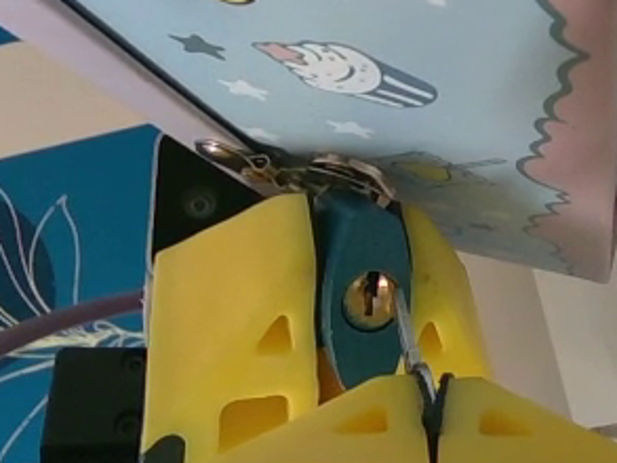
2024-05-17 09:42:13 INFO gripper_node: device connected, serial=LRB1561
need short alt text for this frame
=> Yellow grippers at work beside a cartoon-printed surface
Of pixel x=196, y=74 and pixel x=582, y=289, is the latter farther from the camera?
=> yes
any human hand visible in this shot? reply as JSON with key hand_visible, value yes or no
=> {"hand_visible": "no"}
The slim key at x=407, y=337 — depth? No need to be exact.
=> 122 mm
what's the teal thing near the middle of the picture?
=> a padlock
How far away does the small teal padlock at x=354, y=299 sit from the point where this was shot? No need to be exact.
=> 119 mm
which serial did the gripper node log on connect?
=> The logged serial is LRB1561.
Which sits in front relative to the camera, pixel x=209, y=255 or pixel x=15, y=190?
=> pixel x=209, y=255
